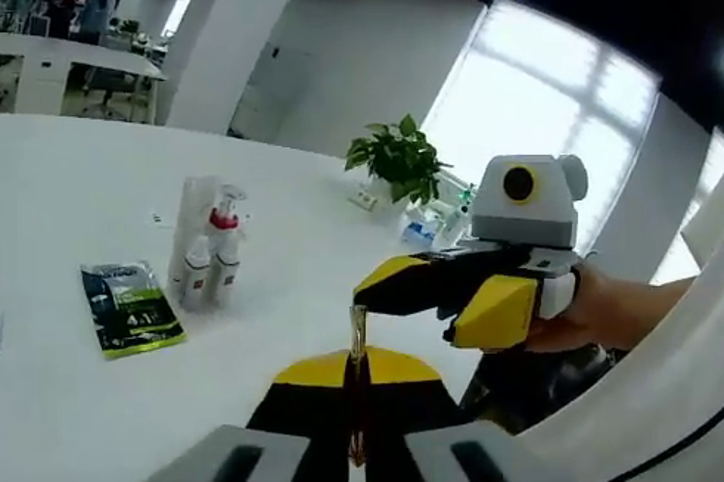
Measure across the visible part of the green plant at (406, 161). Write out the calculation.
Physical size ~ 31.5 cm
Edges: (369, 137), (437, 182)
Apparent size = sqrt((437 - 369)**2 + (182 - 137)**2) = 82 px
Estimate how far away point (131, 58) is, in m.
1.989
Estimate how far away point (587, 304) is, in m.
0.171
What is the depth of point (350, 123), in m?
2.862
